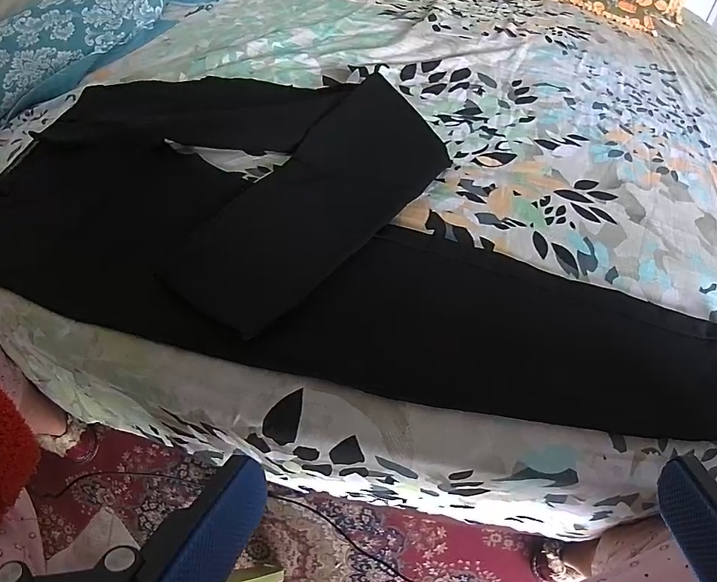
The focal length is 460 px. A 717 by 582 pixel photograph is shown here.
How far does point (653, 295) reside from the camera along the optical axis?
1.289 feet

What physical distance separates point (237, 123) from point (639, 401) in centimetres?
53.4

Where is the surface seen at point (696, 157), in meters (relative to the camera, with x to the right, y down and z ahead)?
(0.507, -0.224, 0.559)

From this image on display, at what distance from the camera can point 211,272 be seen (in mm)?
397

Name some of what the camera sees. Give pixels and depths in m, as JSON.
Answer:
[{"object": "pants", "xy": [424, 320], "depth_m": 0.373}]

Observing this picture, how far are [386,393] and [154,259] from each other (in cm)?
25.3

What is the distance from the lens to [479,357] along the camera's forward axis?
350mm

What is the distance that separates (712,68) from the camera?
0.810 metres

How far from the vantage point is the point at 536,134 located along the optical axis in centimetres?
56.4

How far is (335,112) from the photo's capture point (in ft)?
1.742

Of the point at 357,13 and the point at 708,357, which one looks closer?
the point at 708,357

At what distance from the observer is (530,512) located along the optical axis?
0.364 meters

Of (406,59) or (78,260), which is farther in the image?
(406,59)

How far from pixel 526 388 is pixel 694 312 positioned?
22.2cm

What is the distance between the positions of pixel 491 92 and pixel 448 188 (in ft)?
0.835

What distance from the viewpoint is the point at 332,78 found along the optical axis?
0.656 m

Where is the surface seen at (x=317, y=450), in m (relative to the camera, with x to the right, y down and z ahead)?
(-0.035, 0.122, 0.347)

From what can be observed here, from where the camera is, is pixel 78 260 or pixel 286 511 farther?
pixel 286 511
